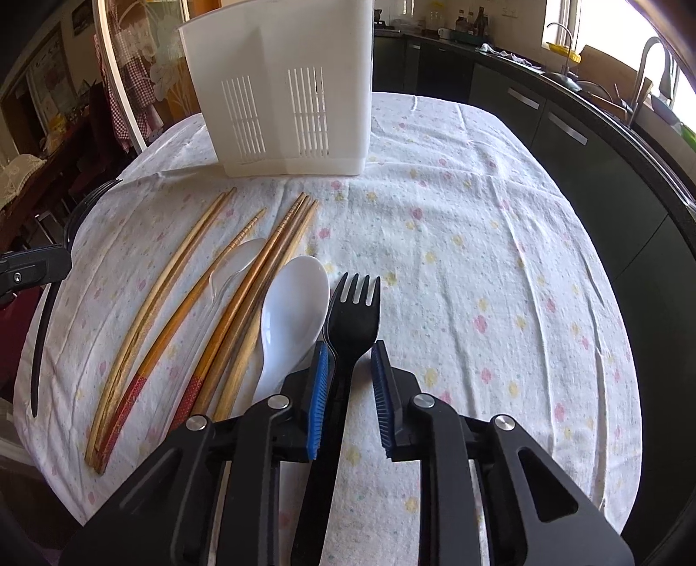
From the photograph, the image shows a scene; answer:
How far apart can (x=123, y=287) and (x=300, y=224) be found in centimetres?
15.3

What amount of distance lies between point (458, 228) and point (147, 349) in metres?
0.224

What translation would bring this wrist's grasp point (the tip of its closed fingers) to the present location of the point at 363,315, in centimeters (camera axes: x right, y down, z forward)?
(0.7, -2.3, 0.0)

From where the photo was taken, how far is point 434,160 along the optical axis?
22.4 centimetres

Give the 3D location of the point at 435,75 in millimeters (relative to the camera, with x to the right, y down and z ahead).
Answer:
(425, -1004, 924)

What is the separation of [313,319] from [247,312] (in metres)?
0.039

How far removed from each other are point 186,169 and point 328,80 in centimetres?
19.5

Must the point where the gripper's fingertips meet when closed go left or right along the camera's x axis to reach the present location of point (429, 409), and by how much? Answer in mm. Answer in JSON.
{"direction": "right", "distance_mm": 24}

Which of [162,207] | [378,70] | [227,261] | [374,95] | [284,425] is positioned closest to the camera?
[284,425]

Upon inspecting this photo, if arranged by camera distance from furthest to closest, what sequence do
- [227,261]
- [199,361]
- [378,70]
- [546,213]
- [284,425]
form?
[378,70] > [546,213] > [227,261] > [199,361] > [284,425]

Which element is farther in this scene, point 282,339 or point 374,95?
point 374,95

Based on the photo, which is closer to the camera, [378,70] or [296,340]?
[296,340]

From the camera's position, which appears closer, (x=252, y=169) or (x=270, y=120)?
(x=270, y=120)

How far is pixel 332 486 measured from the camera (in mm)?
92

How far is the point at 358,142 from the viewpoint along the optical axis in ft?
0.602

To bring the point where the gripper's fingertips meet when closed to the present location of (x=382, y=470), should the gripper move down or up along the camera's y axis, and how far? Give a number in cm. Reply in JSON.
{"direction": "down", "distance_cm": 4.5}

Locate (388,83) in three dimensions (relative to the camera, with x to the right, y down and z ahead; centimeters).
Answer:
(28.3, -134.3, 137.6)

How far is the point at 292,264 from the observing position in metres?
0.153

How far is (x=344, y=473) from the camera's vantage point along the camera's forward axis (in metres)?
0.099

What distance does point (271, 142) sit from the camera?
18.7 cm

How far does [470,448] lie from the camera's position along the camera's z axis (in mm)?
64

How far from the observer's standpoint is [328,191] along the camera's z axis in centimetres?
19.7

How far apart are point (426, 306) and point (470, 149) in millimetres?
216

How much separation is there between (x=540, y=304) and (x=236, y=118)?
0.846 feet

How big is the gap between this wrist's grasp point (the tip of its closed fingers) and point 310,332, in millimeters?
24

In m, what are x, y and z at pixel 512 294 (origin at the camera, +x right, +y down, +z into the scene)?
(0.105, 0.004, 0.145)

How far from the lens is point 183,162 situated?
0.843 feet
